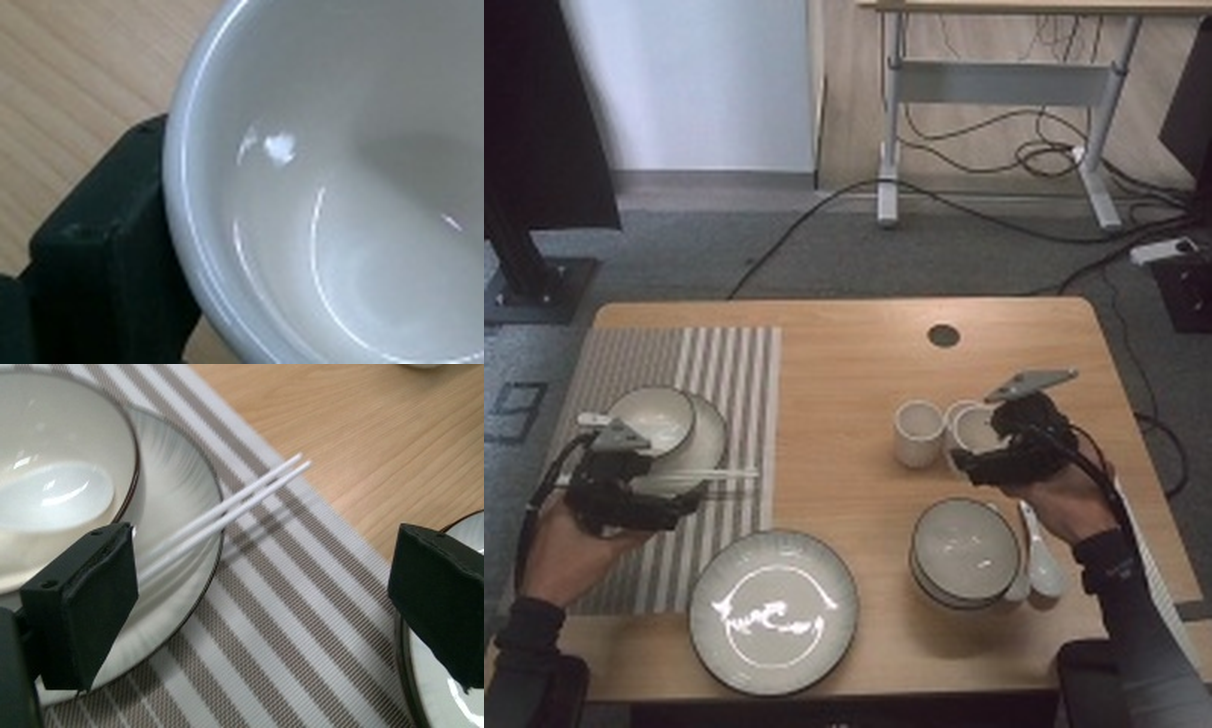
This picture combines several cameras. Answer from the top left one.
<question>What depth does the camera see the white cup located at (463, 170) at in cm?</question>
<answer>9.2</answer>
<question>what is distance between the white cup located at (463, 170) and the point at (394, 8)
[cm]</question>
<answer>2.5</answer>
<question>the depth at the point at (167, 362) in cm?</question>
<answer>7.9</answer>
